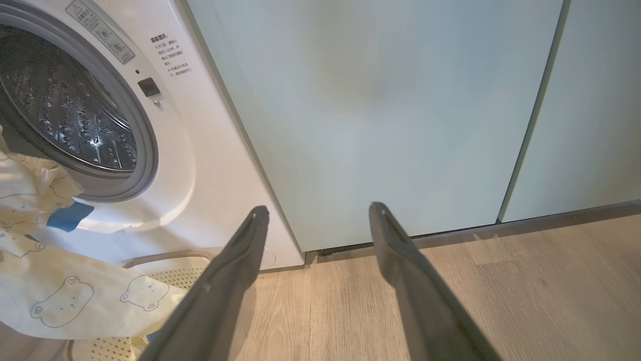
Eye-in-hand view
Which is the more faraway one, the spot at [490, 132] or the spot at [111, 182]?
spot at [111, 182]
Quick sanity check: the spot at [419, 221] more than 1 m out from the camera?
No.
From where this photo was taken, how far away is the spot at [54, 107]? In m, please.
0.419
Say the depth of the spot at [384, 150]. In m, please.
0.384
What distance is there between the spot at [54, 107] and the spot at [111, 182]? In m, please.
0.165
